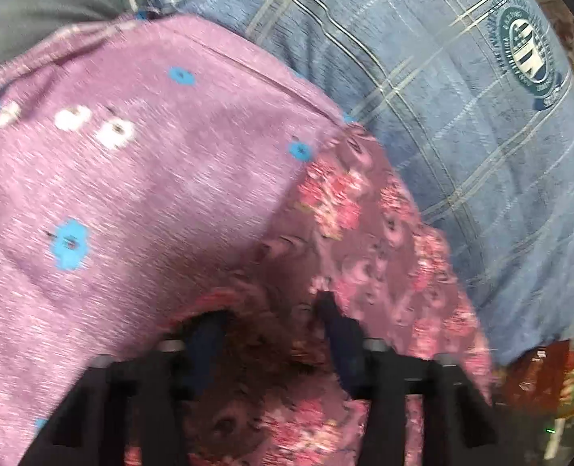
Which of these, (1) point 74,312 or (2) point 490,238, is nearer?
(1) point 74,312

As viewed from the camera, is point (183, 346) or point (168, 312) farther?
point (168, 312)

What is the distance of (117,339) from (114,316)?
0.01 metres

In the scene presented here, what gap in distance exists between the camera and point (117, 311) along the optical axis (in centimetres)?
9.6

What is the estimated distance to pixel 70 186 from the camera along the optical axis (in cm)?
9.5

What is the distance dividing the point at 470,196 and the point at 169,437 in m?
0.31

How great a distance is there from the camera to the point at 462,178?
215 mm

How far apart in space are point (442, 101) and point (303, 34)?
143 millimetres

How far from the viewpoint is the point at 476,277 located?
0.903ft

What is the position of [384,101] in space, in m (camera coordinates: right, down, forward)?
(0.090, -0.121, 0.192)

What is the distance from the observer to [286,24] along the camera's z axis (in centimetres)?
16.2

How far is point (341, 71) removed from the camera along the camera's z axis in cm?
18.3

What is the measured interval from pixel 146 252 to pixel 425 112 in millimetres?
252

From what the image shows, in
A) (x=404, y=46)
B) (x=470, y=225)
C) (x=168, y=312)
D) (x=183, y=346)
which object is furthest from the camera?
(x=470, y=225)

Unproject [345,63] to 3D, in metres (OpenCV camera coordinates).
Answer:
(0.053, -0.151, 0.178)

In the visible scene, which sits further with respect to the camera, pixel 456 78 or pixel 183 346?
pixel 456 78

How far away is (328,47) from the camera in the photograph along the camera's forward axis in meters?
0.17

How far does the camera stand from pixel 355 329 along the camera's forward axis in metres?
0.09

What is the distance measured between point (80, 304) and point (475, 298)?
453 mm

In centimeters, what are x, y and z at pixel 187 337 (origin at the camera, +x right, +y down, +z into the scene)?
(-3.7, 3.9, 8.1)

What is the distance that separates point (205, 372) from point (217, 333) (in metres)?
0.02

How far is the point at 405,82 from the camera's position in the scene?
177 mm

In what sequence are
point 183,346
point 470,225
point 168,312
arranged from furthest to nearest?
point 470,225 > point 168,312 > point 183,346
